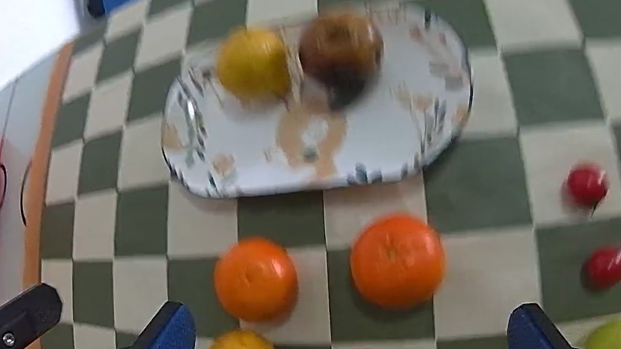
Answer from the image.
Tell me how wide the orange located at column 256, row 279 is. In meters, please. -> 0.062 m.
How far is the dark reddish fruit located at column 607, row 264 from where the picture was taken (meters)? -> 0.233 m.
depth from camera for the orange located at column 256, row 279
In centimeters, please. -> 27.1 cm.
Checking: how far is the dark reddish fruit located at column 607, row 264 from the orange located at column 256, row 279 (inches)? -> 9.7 in.
